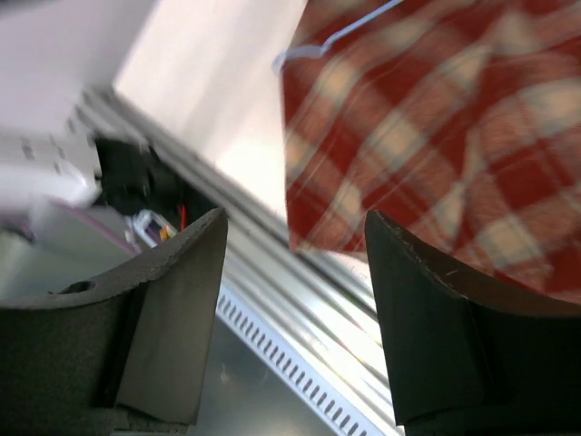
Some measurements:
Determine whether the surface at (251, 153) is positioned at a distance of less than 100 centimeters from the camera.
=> Yes.
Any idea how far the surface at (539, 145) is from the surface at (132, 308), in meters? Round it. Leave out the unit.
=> 0.38
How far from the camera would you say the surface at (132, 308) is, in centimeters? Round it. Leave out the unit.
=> 7
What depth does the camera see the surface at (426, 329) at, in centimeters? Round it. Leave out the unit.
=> 9
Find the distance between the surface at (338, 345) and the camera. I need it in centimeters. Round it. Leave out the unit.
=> 42
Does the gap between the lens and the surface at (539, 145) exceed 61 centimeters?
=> No.
